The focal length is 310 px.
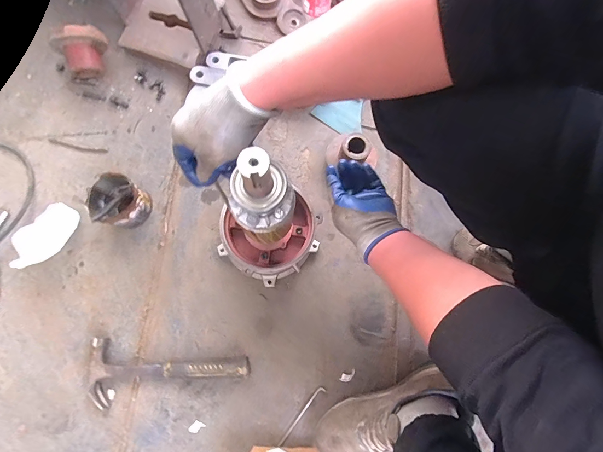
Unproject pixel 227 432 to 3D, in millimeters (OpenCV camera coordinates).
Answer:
(-146, 410, 616)

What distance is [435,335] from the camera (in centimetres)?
31.4

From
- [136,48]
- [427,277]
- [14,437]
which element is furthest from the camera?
[136,48]

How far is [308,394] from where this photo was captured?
2.072 feet

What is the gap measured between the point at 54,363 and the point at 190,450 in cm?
33.5

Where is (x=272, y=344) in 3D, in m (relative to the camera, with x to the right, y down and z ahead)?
(-0.060, 0.247, 0.648)

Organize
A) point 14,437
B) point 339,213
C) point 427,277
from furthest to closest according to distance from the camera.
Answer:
point 14,437 → point 339,213 → point 427,277

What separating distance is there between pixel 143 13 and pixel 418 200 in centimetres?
81.1

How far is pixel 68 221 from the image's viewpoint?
688 mm

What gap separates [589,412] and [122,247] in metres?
0.77

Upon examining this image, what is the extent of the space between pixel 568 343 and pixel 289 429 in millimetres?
537

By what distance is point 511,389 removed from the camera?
0.826 ft

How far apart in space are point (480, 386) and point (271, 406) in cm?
47.9

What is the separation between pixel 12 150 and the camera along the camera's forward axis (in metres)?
0.73

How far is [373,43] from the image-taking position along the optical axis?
0.839ft

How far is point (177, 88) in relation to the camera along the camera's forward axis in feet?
2.51

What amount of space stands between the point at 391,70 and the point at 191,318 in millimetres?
598

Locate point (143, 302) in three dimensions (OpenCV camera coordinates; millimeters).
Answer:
(-340, 164, 667)

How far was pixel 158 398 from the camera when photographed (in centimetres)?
62.5

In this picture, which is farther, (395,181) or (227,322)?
(395,181)

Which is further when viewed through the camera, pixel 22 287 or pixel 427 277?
pixel 22 287

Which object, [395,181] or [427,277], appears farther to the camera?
[395,181]

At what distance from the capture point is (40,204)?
28.24 inches
